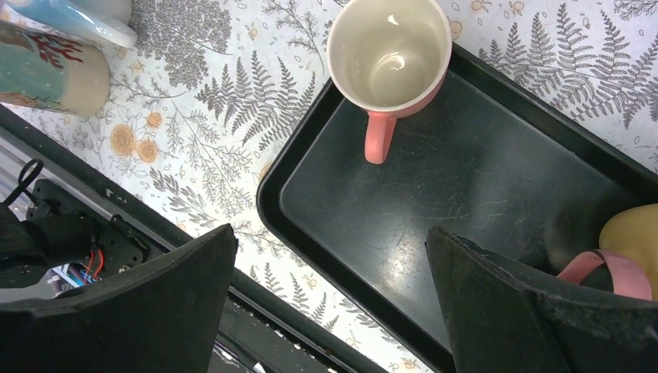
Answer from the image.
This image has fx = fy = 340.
> Assuming grippers parked at each side edge of the image and the closer one picks things up, will the right gripper pick up the black rectangular plastic tray at x=496, y=171? Answer in JSON.
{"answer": "yes"}
> If the photo is revealed on screen with a downward wipe, which of the pink handle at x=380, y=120 or the salmon-pink square-based ceramic mug shows up first? Answer in JSON.
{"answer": "the salmon-pink square-based ceramic mug"}
> Seen from the wrist camera, if the arm fetches the salmon-pink square-based ceramic mug and brings it back to the gripper's starting point, is the trip out a move to the left? Answer in JSON.
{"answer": "no"}
> Quick one, camera's view: which side of the salmon-pink square-based ceramic mug is closer to the gripper, right or left? Answer in JSON.
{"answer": "left"}
